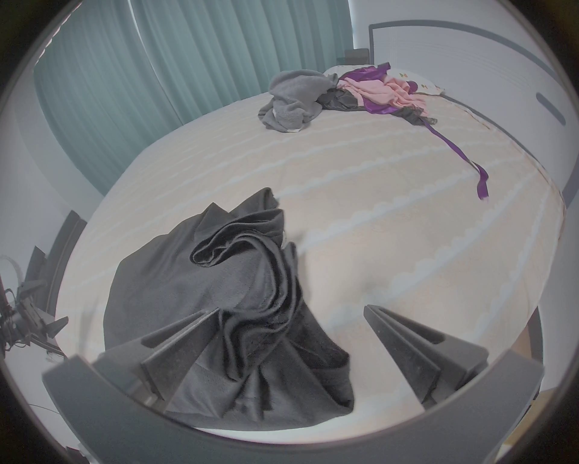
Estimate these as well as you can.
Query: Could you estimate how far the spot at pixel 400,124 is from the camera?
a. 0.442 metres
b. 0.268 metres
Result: b
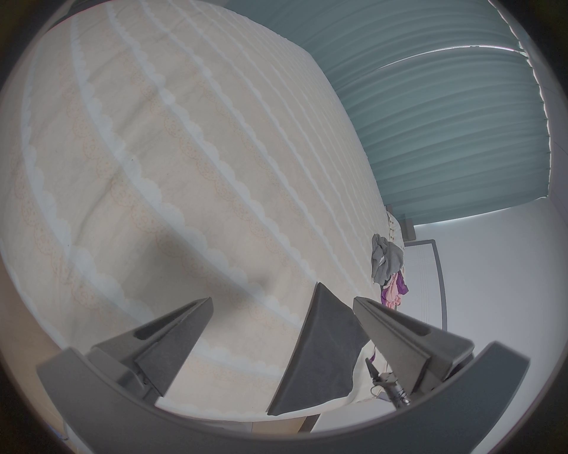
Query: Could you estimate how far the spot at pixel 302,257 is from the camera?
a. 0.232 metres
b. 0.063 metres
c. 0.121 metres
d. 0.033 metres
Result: a
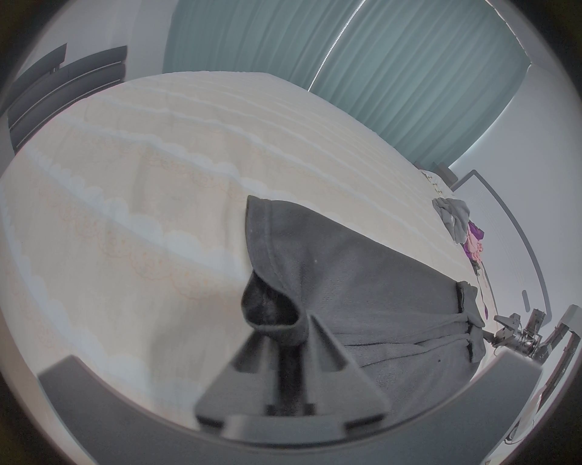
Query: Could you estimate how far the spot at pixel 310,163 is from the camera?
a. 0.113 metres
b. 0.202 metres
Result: b
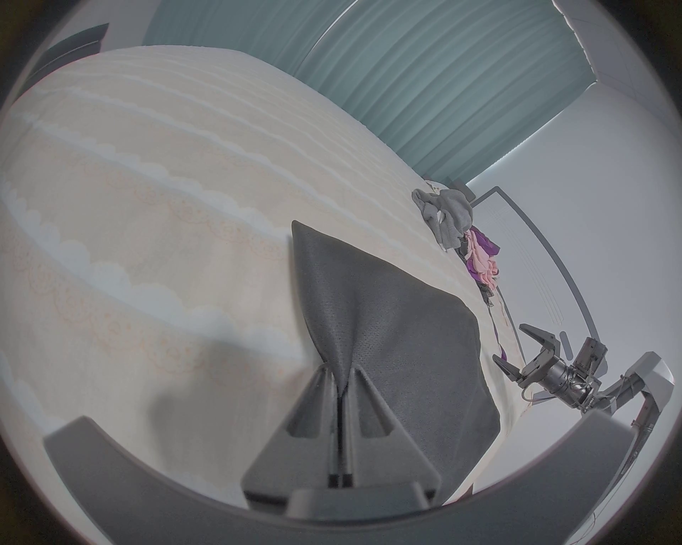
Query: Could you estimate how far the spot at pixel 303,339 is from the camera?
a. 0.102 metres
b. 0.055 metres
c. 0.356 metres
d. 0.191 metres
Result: a
